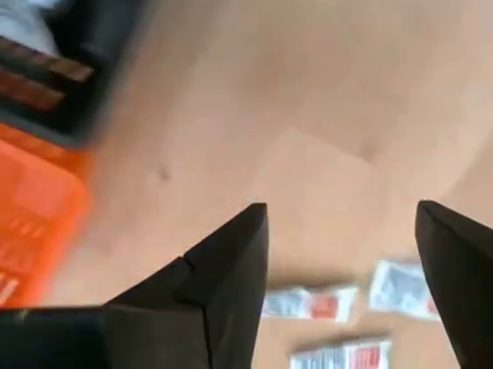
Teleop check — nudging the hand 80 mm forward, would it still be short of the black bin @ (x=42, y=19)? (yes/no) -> no
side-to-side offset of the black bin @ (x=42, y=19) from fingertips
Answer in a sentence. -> I need to move sideways to line up with the black bin @ (x=42, y=19), and the move is 10.1 cm to the left.
